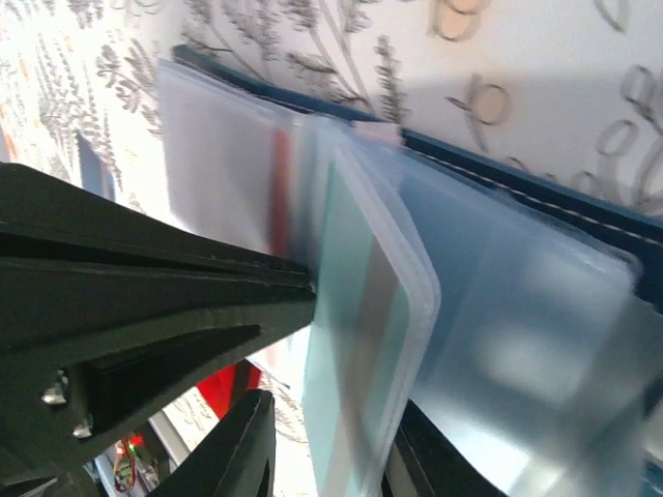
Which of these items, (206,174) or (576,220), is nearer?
(576,220)

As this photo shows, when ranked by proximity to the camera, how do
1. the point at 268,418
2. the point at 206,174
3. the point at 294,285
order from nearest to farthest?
1. the point at 268,418
2. the point at 294,285
3. the point at 206,174

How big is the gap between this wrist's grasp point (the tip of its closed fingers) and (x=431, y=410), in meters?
0.023

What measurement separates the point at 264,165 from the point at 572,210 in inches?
2.90

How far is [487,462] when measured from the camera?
94 millimetres

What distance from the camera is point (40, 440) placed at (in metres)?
0.095

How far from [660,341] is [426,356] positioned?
0.136 feet

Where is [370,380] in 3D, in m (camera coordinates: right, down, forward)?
(0.007, 0.025, 0.084)

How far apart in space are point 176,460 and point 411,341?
0.351m

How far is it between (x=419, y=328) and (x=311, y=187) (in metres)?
0.054

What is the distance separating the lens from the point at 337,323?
0.103 m

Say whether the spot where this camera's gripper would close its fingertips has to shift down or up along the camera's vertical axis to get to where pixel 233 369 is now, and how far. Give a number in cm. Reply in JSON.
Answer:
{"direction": "down", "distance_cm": 2.2}

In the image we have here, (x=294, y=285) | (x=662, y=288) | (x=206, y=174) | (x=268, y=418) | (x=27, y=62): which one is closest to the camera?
(x=662, y=288)

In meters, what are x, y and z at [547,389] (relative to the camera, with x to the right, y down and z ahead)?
(0.039, 0.025, 0.080)

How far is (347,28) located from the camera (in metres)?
0.097

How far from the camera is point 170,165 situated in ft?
0.500

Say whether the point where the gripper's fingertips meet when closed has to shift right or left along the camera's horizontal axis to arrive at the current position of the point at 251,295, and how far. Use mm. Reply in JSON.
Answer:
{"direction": "left", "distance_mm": 19}

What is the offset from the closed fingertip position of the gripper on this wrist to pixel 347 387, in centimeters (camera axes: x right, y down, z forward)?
(0.4, -0.4, 0.3)

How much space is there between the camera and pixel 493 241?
7.8 centimetres

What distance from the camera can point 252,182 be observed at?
0.124 metres

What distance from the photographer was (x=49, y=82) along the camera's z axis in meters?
0.280

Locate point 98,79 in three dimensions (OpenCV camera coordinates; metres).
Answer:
(-0.114, -0.083, 0.215)

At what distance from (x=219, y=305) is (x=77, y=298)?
0.093ft

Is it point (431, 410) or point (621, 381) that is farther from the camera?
point (431, 410)

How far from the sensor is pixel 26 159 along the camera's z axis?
1.401 ft

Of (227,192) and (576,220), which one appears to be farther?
(227,192)

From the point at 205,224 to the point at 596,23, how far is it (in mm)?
118
